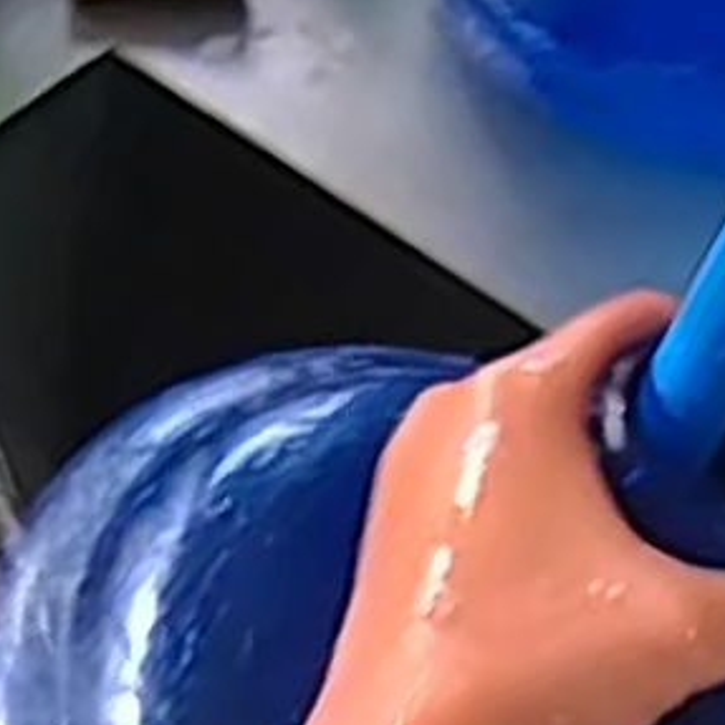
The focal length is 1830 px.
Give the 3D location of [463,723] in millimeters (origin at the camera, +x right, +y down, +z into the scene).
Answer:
(19, 68, 350)

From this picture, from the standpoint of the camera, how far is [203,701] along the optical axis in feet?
1.371

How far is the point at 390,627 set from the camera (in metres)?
0.364

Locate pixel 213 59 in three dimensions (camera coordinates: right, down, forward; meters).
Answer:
(-0.061, -0.124, 0.743)

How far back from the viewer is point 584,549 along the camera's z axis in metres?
0.358

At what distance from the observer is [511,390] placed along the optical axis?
1.241 feet

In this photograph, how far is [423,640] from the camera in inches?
14.06

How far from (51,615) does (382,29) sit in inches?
15.08

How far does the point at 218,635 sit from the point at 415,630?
81 mm

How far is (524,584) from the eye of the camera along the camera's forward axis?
357 mm

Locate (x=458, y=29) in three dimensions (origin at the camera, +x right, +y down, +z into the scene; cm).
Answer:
(3.5, -12.3, 67.6)

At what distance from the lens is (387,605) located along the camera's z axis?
36.8 cm

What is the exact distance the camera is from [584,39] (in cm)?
67.1

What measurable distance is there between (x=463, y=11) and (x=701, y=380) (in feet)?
1.090

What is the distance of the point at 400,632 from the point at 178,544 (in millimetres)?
98

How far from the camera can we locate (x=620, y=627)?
35.2cm

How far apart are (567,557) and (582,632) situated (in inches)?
0.58
